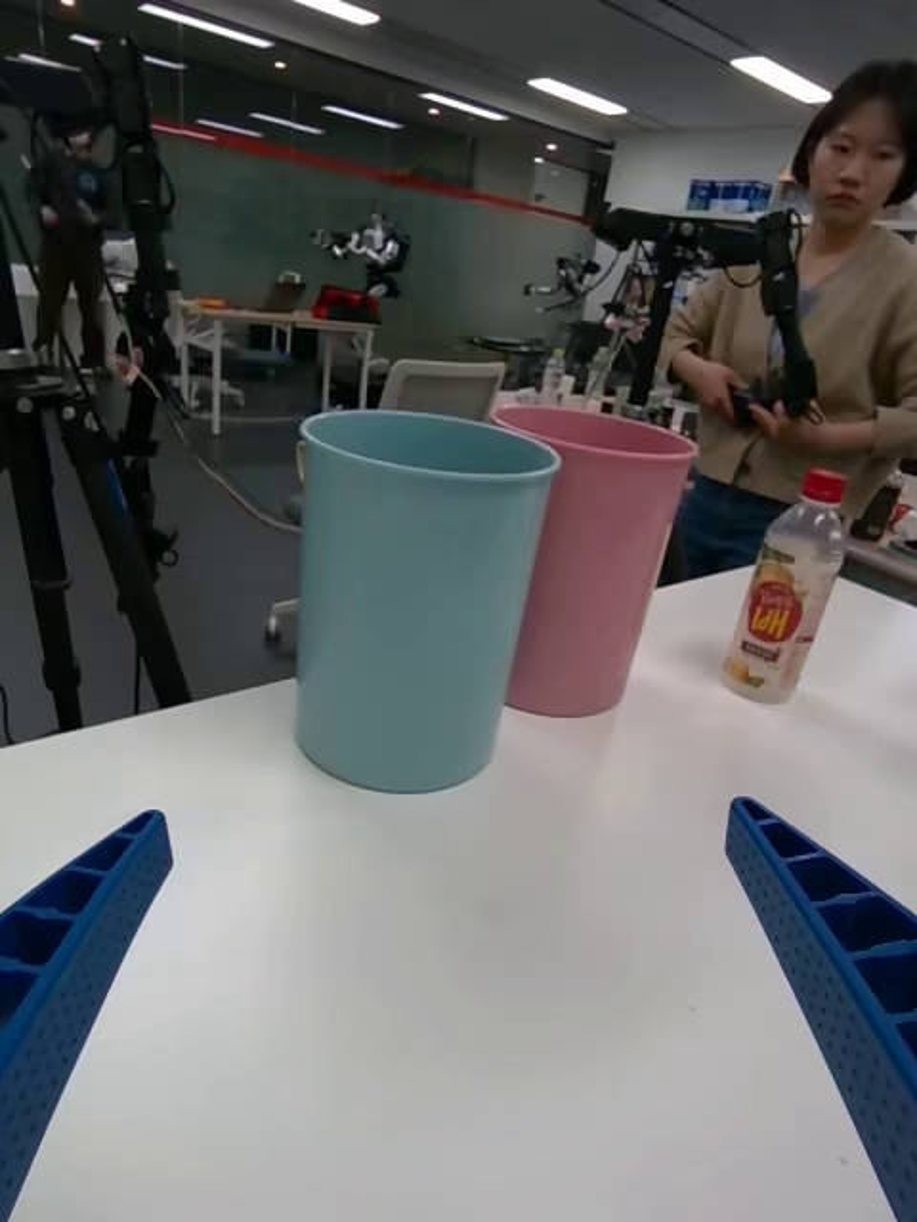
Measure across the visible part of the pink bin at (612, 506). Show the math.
Real size: about 23.3 cm
Edges: (594, 415), (594, 713)
Size in the image = 713 - 415 = 298 px
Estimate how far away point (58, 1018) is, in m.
0.102
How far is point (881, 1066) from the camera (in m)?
0.097
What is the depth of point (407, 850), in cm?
41.6
